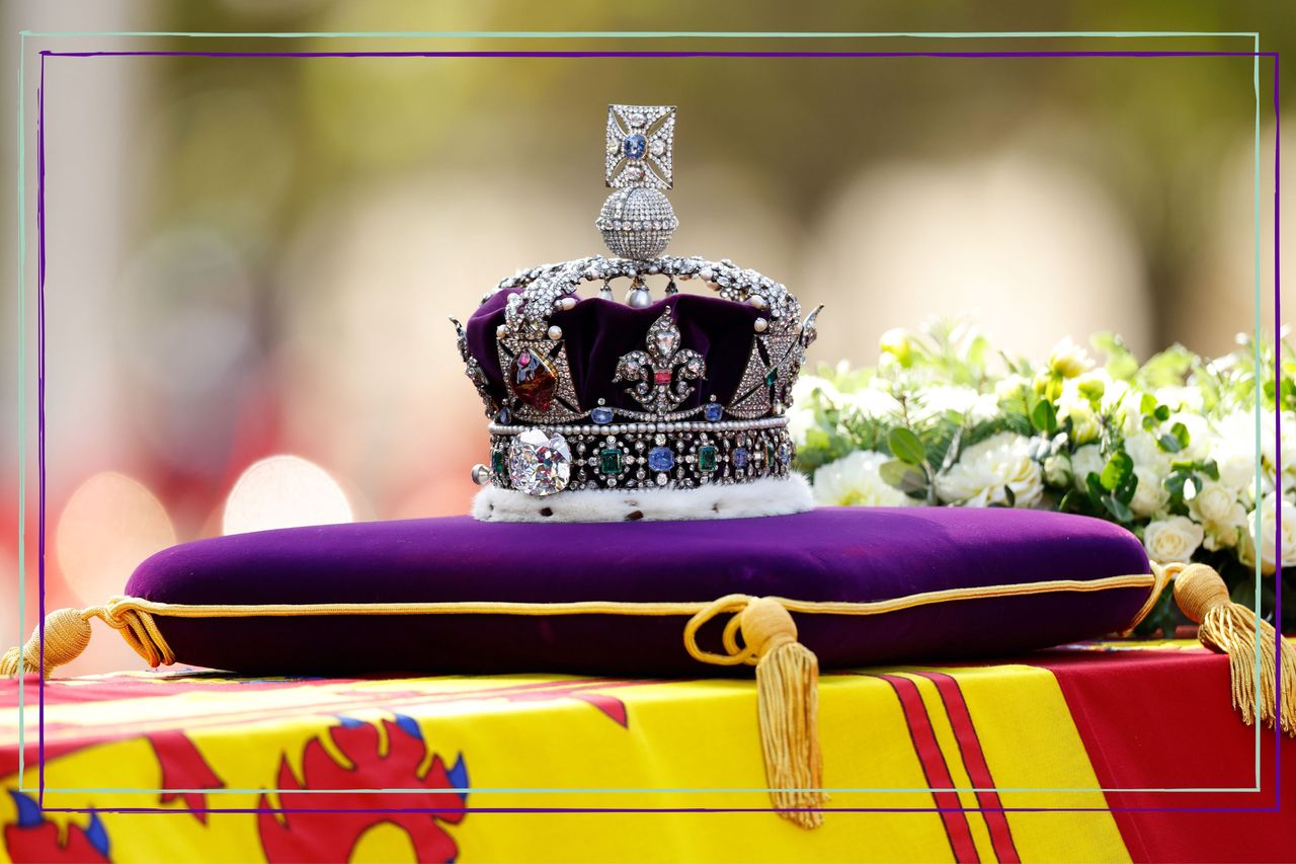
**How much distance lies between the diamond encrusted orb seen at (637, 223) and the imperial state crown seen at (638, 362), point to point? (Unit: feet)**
Somewhere around 0.5 feet.

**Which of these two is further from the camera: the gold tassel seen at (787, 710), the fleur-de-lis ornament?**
The fleur-de-lis ornament is farther.

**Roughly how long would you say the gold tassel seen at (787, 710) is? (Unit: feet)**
0.5 feet.

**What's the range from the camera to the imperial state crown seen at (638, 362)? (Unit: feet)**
Looks like 6.7 feet.

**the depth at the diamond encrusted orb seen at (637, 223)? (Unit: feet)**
The depth is 6.9 feet.

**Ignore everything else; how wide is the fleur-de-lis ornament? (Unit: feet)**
That'd be about 0.2 feet.

